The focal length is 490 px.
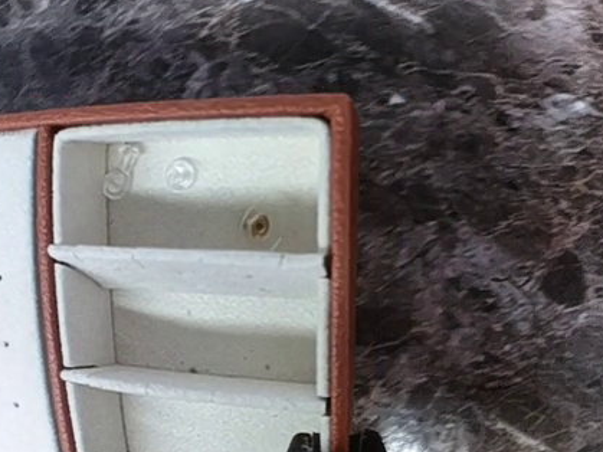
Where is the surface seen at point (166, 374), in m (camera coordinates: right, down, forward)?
(-0.029, 0.031, 0.098)

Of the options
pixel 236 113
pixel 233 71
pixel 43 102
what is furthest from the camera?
pixel 43 102

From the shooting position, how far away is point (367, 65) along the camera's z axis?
0.153 meters

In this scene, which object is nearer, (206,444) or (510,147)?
(206,444)

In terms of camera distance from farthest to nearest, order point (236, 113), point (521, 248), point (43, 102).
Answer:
1. point (43, 102)
2. point (521, 248)
3. point (236, 113)

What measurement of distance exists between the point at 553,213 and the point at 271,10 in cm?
11.6

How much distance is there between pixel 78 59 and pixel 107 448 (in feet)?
0.493

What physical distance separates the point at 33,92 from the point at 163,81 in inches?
2.63

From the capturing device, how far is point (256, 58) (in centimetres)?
16.2

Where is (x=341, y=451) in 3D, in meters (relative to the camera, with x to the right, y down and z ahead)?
(0.007, 0.040, 0.081)

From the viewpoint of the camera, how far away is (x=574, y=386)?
137 millimetres

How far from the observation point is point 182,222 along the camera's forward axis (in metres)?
0.098

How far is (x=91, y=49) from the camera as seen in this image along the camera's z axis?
0.179 m

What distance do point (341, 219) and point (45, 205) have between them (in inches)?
2.23

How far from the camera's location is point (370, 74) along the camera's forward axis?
0.501ft

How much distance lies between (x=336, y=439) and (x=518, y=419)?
0.092 meters

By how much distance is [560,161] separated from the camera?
0.455 feet

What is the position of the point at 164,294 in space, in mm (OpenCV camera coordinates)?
(-29, 14, 100)

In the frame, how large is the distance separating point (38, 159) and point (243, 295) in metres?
0.049

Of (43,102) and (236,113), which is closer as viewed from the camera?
(236,113)

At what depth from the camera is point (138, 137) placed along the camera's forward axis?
9.2cm

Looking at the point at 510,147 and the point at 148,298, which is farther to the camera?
the point at 510,147

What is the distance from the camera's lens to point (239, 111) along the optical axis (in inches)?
3.11
